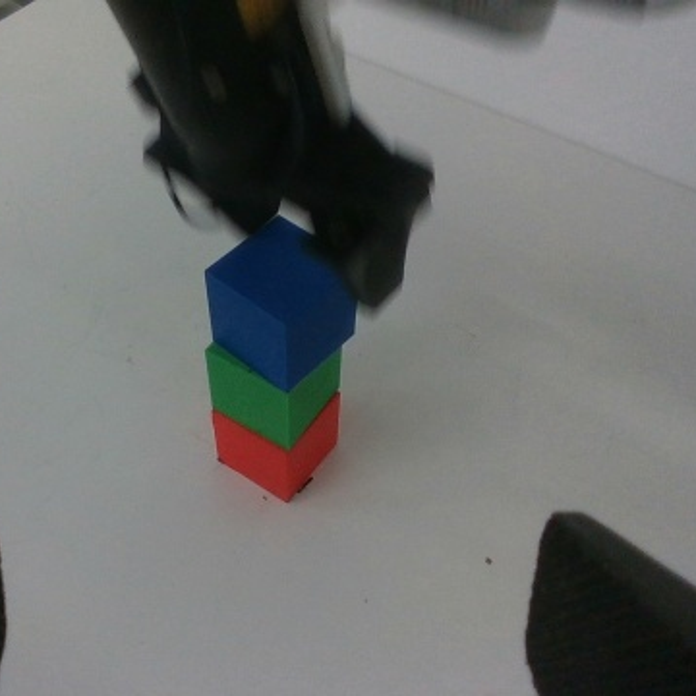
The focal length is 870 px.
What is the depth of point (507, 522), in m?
0.470
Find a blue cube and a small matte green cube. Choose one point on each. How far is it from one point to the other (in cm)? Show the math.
Blue cube: at (281, 298), depth ≈ 37.6 cm
Small matte green cube: at (277, 412), depth ≈ 43.0 cm
Gap in the image plane ≈ 5.3 cm
Depth gap = 43.0 − 37.6 = 5.4 cm
Distance = √(gap in the image plane² + depth gap²) = √(5.3² + 5.4²) = 7.6 cm
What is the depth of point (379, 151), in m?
0.305
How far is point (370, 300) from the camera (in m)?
0.345
